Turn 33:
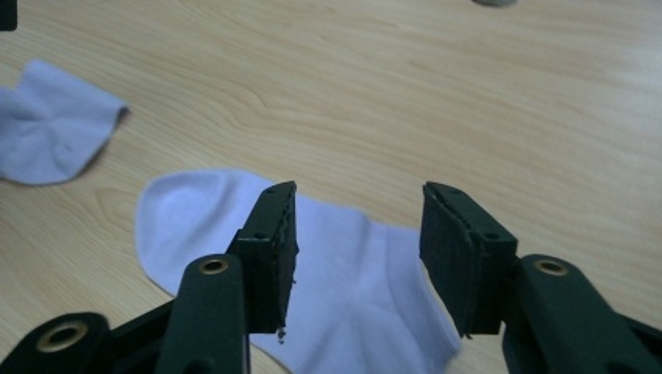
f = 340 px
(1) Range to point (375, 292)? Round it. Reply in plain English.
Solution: Measured from the camera, point (375, 292) is 7 inches away.
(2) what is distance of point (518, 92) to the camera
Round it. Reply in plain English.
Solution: Along the camera's viewing axis, point (518, 92) is 10 inches out.
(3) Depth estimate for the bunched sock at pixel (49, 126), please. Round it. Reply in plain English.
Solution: From the viewpoint of this photo, the bunched sock at pixel (49, 126) is 9 inches away.
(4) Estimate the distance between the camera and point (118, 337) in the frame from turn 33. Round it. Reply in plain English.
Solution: The image puts point (118, 337) in the frame from turn 33 at a depth of 2 inches.
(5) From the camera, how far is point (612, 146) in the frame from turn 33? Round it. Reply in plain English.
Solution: The distance from the camera to point (612, 146) in the frame from turn 33 is 9 inches.
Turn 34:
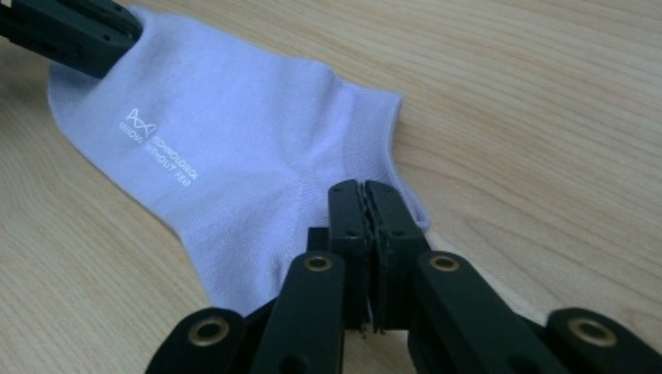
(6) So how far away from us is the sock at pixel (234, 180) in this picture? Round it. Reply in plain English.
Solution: The distance between the lens and the sock at pixel (234, 180) is 4 inches.
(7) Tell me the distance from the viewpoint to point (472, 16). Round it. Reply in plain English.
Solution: The image puts point (472, 16) at a depth of 6 inches.
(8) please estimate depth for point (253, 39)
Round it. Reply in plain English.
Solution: Relative to the camera, point (253, 39) sits at a depth of 7 inches.
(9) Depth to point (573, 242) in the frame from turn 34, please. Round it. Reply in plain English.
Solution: The distance from the camera to point (573, 242) in the frame from turn 34 comes out to 4 inches.
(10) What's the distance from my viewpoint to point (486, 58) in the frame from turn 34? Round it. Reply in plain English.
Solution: Along the camera's viewing axis, point (486, 58) in the frame from turn 34 is 6 inches out.
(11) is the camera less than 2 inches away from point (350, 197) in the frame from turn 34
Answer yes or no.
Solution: No.
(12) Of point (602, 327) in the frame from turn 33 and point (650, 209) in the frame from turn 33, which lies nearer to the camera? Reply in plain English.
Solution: Looking at point (602, 327) in the frame from turn 33 and point (650, 209) in the frame from turn 33, the camera sits closer to point (602, 327) in the frame from turn 33.
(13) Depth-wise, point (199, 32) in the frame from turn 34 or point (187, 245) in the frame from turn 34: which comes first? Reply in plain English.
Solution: Looking at point (199, 32) in the frame from turn 34 and point (187, 245) in the frame from turn 34, what sits nearer the lens is point (187, 245) in the frame from turn 34.
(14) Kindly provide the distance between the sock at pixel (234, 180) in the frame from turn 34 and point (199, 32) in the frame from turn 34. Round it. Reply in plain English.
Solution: As the crow flies, the sock at pixel (234, 180) in the frame from turn 34 to point (199, 32) in the frame from turn 34 is 4 inches.
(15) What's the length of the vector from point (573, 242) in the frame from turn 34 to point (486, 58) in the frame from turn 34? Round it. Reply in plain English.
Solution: A straight line from point (573, 242) in the frame from turn 34 to point (486, 58) in the frame from turn 34 would be 3 inches long.
